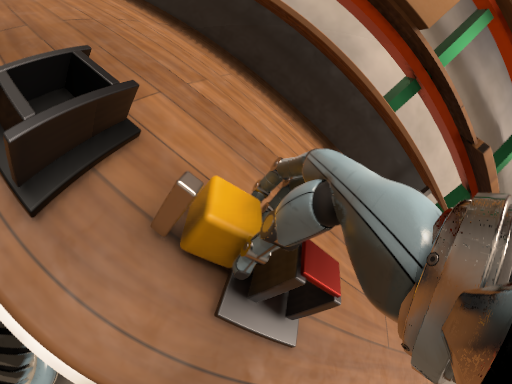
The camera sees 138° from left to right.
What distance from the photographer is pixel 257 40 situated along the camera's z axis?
0.810 meters

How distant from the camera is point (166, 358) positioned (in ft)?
0.376

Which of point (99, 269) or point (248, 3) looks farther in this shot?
point (248, 3)

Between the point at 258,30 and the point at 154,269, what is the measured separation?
3.349 ft

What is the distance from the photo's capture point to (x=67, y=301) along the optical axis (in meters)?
0.092

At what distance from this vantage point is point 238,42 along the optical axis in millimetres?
828

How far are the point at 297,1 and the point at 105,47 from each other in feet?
7.760

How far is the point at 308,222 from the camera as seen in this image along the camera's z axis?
110mm

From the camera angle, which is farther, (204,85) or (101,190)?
(204,85)

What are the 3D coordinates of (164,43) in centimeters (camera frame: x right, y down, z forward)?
(-25.7, -41.7, 45.9)

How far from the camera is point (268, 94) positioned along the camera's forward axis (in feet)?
2.511

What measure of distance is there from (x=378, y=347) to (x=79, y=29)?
0.889 m

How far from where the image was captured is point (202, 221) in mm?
156

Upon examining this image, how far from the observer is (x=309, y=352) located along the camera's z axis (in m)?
0.195

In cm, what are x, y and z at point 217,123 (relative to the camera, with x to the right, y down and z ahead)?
(-7.0, -12.4, 36.8)

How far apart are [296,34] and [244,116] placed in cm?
64.1

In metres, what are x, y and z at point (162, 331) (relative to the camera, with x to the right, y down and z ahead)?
(-0.071, 0.106, 0.127)

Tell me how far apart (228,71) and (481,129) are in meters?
3.589

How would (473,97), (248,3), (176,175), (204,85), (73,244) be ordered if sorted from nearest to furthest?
(73,244) → (176,175) → (204,85) → (248,3) → (473,97)

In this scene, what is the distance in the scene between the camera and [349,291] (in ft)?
1.064

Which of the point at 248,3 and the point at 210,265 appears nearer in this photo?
the point at 210,265

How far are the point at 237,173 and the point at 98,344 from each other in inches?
10.76

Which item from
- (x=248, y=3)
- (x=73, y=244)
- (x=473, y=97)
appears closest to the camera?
(x=73, y=244)
